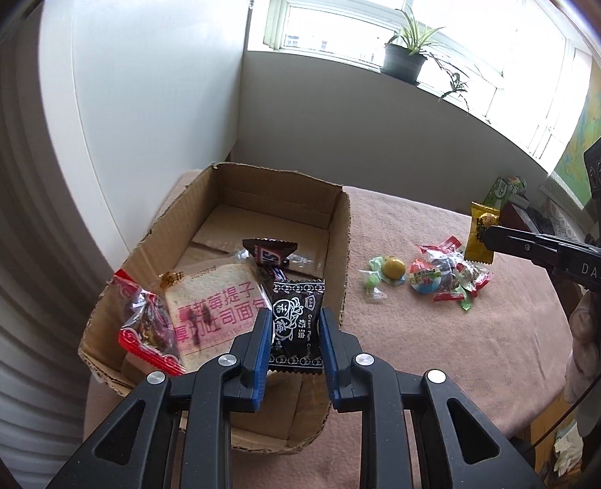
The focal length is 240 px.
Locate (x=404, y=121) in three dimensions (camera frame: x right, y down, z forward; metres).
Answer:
(0.353, -0.421, 0.679)

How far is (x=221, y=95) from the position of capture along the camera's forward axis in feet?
1.52

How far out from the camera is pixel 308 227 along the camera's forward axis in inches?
11.77

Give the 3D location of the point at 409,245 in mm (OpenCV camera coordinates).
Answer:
(157, 0, 317)

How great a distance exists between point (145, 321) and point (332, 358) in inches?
4.62

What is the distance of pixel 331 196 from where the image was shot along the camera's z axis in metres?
0.28

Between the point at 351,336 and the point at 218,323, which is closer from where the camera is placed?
the point at 351,336

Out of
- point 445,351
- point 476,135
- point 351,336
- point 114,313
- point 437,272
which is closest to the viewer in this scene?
point 351,336

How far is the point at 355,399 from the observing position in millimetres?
64

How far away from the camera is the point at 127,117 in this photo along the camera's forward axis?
0.569 feet

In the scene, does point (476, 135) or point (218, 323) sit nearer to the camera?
point (218, 323)

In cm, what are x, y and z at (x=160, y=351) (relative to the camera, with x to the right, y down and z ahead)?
(-8.6, 6.5, 11.7)

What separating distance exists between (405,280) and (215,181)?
0.27 meters

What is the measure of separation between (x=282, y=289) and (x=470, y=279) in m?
0.30

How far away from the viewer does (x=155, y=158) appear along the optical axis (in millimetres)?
260

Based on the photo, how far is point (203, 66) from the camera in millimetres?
321

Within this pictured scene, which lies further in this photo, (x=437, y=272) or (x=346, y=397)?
(x=437, y=272)

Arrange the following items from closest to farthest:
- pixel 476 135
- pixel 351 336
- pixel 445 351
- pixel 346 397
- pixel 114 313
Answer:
pixel 346 397
pixel 351 336
pixel 114 313
pixel 445 351
pixel 476 135

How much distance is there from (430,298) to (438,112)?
0.72 meters

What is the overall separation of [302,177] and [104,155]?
217 millimetres

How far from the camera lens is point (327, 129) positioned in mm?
720

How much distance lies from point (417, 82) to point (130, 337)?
91.9 cm

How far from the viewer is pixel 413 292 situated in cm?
26.2
